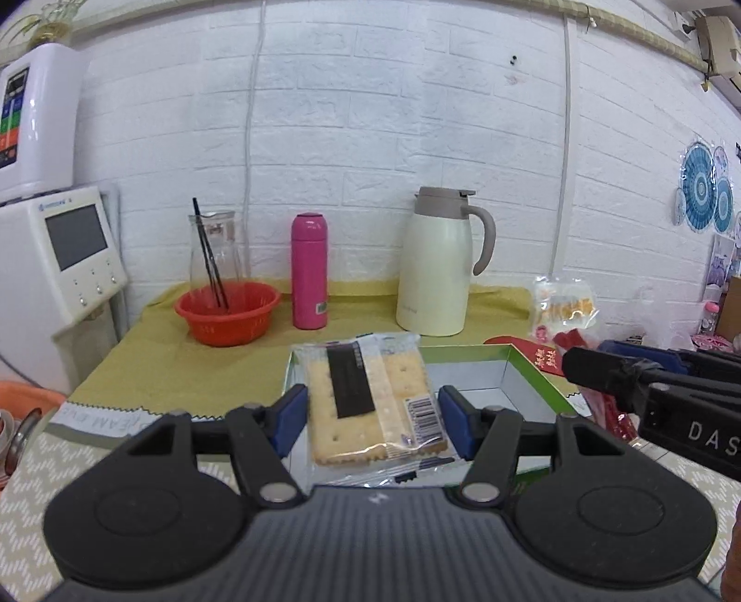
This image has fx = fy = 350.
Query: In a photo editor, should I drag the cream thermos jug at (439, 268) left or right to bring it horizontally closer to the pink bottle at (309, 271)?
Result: left
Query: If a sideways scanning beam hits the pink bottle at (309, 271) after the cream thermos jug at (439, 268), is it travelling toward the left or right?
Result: left
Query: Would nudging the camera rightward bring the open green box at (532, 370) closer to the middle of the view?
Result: yes
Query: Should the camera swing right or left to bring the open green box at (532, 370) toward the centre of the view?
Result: right
